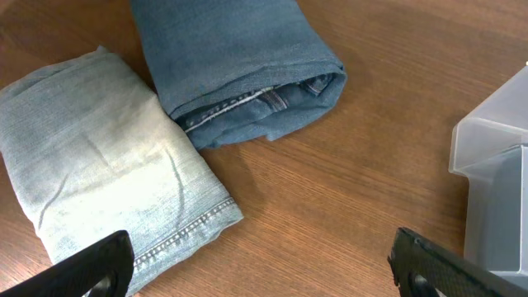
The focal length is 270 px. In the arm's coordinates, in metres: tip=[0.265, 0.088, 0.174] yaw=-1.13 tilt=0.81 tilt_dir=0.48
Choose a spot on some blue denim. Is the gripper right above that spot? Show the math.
Blue denim: at (248, 73)
Where the gripper would land: (269, 246)
Offset right in the picture ≈ -0.020 m
Offset up in the picture ≈ 0.159 m
Picture right, in the arm's axes = (cos(yaw), sin(yaw)) = (cos(-1.13), sin(-1.13)) = (0.427, -0.904)
Picture up, in the arm's axes = (-sin(yaw), cos(yaw)) = (0.904, 0.427)
Move = offset right × picture right + offset up × picture up = -0.020 × (0.427, -0.904) + 0.159 × (0.904, 0.427) = (0.135, 0.086) m
Goal = tip + move = (0.265, 0.088) + (0.135, 0.086) = (0.400, 0.174) m
Distance to move = √(0.135² + 0.086²) = 0.160 m
Lined up (within 0.02 m)? 0.160 ≥ 0.02, so no
